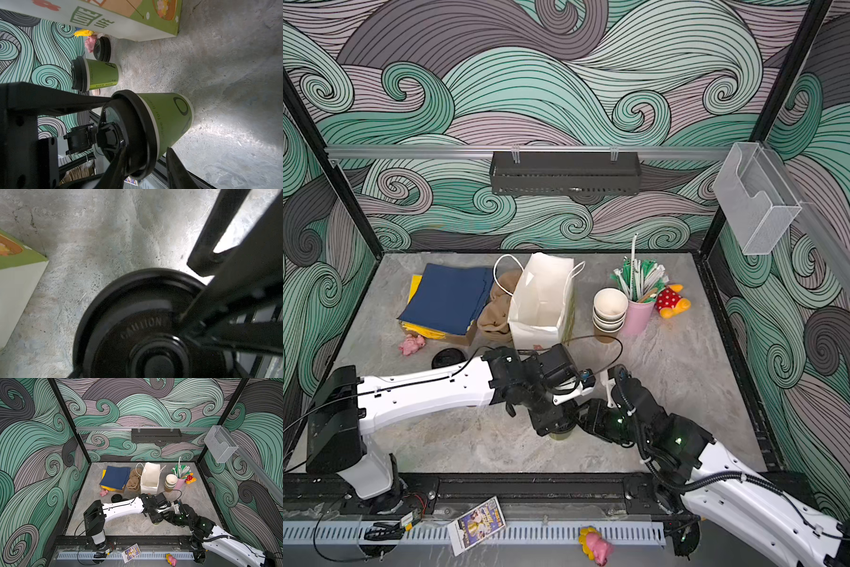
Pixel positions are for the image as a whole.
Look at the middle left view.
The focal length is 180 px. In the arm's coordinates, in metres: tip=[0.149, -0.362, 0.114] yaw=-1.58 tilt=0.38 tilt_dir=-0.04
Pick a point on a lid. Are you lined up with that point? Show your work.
Lid: at (139, 316)
Where the gripper would land: (154, 368)
Gap right in the picture ≈ -0.006 m
Gap up in the picture ≈ 0.030 m
Picture right, in the arm's axes = (cos(yaw), sin(yaw)) = (cos(-1.58), sin(-1.58)) = (-0.009, -1.000)
Picture up, in the arm's axes = (-sin(yaw), cos(yaw)) = (1.000, -0.009)
Move = gap right · picture right + gap up · picture up = -0.006 · (-0.009, -1.000) + 0.030 · (1.000, -0.009) = (0.030, 0.006) m
Goal = tip + move = (0.149, -0.362) + (0.030, 0.006) = (0.179, -0.356) m
Distance to move = √(0.030² + 0.006²) = 0.031 m
Lined up (within 0.02 m)? 0.031 ≥ 0.02, so no
